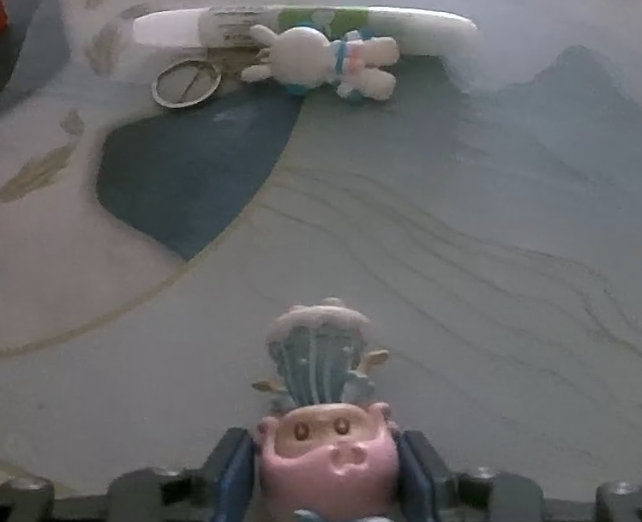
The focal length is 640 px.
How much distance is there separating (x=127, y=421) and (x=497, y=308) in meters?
0.119

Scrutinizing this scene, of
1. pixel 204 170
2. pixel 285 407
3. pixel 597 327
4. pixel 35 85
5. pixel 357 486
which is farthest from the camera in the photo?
pixel 35 85

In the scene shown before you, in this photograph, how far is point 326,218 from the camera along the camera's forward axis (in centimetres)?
21.5

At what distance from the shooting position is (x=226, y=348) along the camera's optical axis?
193 millimetres

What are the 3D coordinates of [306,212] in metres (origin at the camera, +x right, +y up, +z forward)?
(-0.005, 0.017, 0.217)

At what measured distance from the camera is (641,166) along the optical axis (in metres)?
0.219

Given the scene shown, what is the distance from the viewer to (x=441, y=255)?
205 mm

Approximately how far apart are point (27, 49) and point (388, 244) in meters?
0.208

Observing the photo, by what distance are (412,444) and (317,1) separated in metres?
0.218

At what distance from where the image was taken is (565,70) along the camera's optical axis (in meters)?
0.246

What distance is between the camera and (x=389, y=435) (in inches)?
5.35

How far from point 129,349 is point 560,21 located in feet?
0.751

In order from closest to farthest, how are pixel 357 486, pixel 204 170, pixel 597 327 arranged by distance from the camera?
1. pixel 357 486
2. pixel 597 327
3. pixel 204 170

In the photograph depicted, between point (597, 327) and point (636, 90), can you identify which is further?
point (636, 90)

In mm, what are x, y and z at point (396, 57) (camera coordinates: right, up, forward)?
(29, 79, 236)

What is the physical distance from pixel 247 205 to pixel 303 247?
2.7 cm

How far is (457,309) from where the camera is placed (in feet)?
0.638

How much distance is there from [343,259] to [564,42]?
0.147 meters

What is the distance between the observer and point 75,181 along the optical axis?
0.762 ft

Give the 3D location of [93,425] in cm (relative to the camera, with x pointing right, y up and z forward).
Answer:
(-7.0, -5.0, 18.2)

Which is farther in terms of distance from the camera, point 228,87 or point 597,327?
point 228,87

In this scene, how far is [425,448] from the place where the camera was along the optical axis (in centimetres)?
12.5

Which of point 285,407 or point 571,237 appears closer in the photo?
point 285,407
